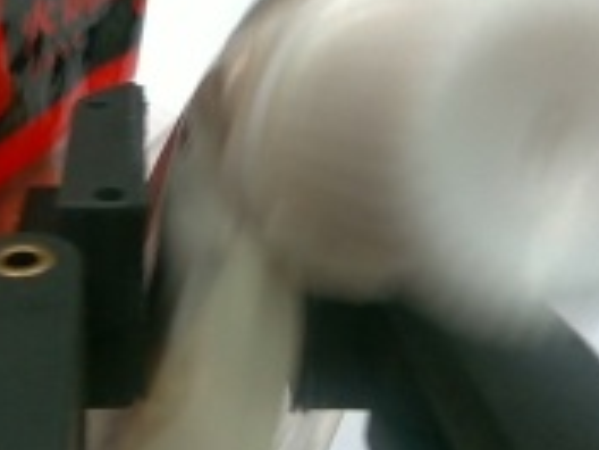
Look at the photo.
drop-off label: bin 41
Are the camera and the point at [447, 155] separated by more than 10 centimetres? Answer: nope
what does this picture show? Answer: A motion-blurred close-up of a pale, rounded object in front of black gripper parts, with something red and black at the upper left.
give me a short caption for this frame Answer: Blurry pale object by black gripper
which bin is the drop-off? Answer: bin 41
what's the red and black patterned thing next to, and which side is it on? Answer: It's at the upper left, next to the black gripper part.
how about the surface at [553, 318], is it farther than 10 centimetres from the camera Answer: nope
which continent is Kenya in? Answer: Kenya is in Africa.
